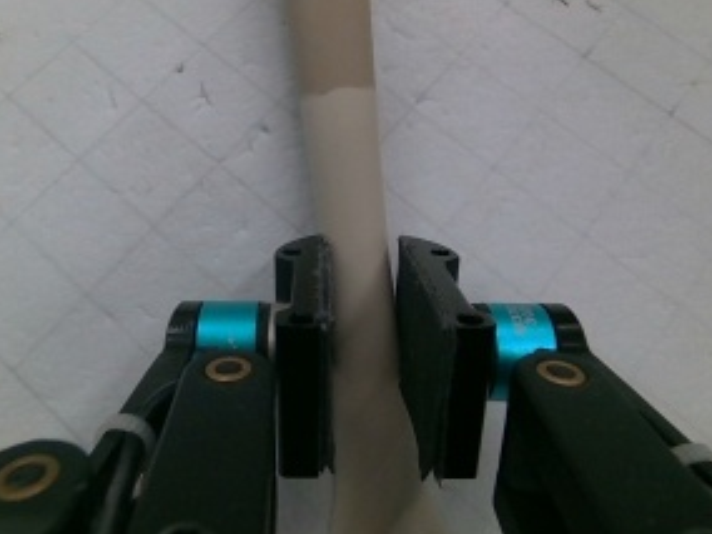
distance camera to point x=387, y=384 = 3.6 in
point x=369, y=462 depth value = 3.5 in
point x=402, y=71 observed depth = 5.1 in
estimated depth of point x=600, y=324 = 4.6 in
estimated depth of point x=480, y=48 = 5.3 in
distance from camera to point x=11, y=134 = 4.5 in
point x=595, y=96 z distance from camera = 5.2 in
3D distance between point x=11, y=134 and point x=402, y=71 = 3.6 in
